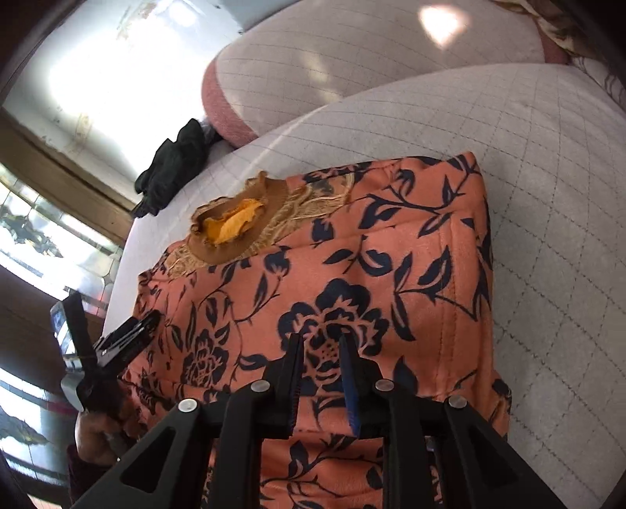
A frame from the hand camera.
| the spot at [261, 296] distance to camera (millimetres) | 187 |
| nearest pick (the spot at [130, 144], the spot at [390, 296]) | spot at [390, 296] |
| d(the spot at [261, 296], the spot at [175, 101]) (millimetres) | 882 |
| farther object (the spot at [390, 343] | the spot at [129, 383]) | spot at [129, 383] |
| the spot at [381, 263] ↔ the spot at [390, 343] distance (millimetres) | 47 |
